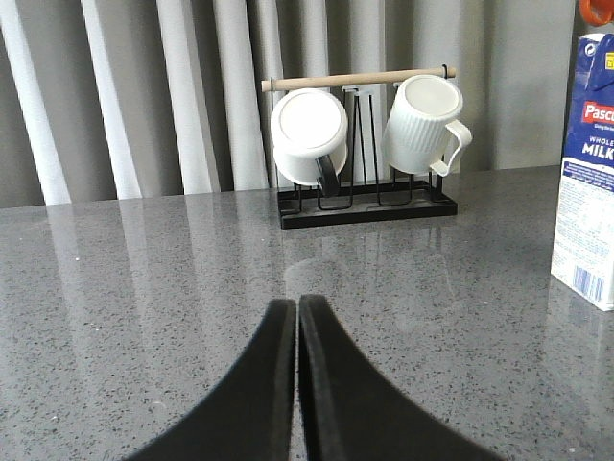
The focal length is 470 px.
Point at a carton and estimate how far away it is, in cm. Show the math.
Position in the image: (582, 252)
Endpoints: (582, 36), (582, 295)
Apparent size = 295 - 36 = 259 px
Actual size ≈ 20.2 cm
Distance = focal length * actual size / apparent size = 470 * 20.2 / 259 = 36.7 cm
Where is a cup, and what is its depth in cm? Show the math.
Position in the image: (420, 127)
Endpoints: (416, 173), (445, 80)
Apparent size = sqrt((445 - 416)^2 + (173 - 80)^2) = 97 px
Actual size ≈ 11.4 cm
Distance = focal length * actual size / apparent size = 470 * 11.4 / 97 = 55.2 cm
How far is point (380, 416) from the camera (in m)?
0.066
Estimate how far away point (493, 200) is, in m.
0.646
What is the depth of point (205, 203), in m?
0.717
